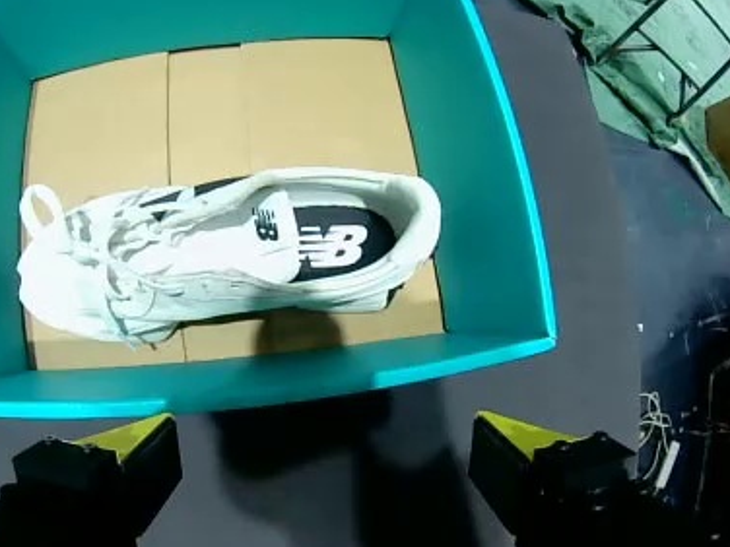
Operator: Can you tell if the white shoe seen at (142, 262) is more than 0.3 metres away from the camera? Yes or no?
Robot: No.
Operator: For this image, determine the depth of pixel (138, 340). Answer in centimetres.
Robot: Approx. 26.8 centimetres.
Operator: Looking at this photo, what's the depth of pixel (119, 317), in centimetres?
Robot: Approx. 22.0 centimetres.
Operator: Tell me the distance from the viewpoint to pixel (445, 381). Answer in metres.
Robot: Approx. 0.342 metres.
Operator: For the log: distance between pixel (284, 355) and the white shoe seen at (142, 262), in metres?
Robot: Approx. 0.120 metres.
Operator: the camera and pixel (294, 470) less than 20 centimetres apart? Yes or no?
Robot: No.
